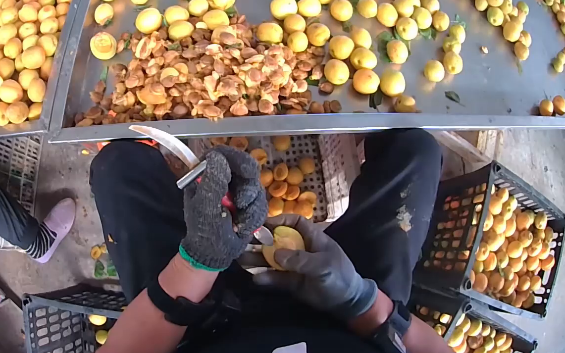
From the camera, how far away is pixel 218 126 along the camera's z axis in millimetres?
434

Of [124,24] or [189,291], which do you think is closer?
[189,291]

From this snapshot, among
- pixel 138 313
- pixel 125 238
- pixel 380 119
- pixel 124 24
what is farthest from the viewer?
pixel 124 24

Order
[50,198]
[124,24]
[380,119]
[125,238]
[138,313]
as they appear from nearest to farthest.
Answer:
[138,313], [125,238], [380,119], [124,24], [50,198]

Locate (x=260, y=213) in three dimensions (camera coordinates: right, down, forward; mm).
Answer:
(-21, 37, 301)

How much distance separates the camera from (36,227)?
652mm

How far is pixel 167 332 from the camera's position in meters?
0.30

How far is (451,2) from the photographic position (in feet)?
2.03

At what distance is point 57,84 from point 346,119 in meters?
0.52

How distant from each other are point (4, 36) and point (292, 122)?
1.976ft

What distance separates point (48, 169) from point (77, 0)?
23.83 inches

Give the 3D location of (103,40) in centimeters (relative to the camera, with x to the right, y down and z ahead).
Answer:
(-32.4, -25.3, 45.2)

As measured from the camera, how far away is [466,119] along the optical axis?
0.49m

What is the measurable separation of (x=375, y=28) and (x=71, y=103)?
0.64m

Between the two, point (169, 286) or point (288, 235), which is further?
point (288, 235)

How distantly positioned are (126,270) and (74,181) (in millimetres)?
610

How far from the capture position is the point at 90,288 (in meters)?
0.75

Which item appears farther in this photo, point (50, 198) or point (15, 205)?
point (50, 198)

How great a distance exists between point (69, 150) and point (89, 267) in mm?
399

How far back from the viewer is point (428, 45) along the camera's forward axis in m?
0.57

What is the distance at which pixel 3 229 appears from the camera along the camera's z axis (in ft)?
1.73

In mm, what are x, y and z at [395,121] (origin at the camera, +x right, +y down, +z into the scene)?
(192, -86, 482)

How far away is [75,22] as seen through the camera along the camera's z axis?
45.0 centimetres
